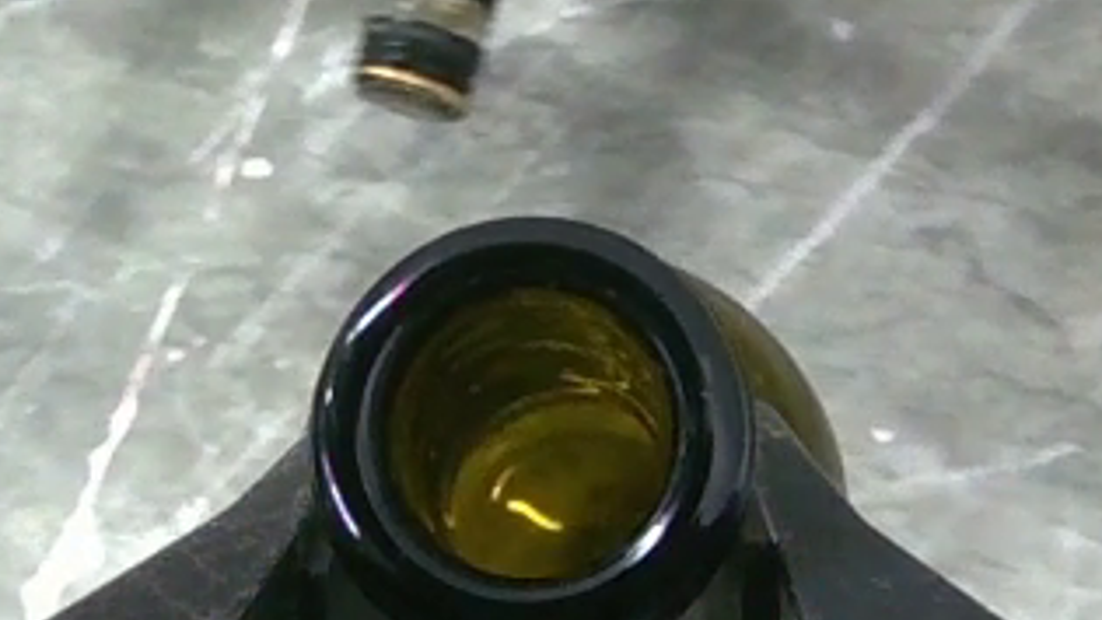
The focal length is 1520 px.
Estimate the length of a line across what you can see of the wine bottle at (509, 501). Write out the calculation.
Actual size ≈ 3.1 cm
Edges: (316, 413), (704, 591)
Size in the image = √((704 - 316)² + (591 - 413)²) = 427 px
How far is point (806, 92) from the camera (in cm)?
40.9
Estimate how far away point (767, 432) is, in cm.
12.4
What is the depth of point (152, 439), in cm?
44.8
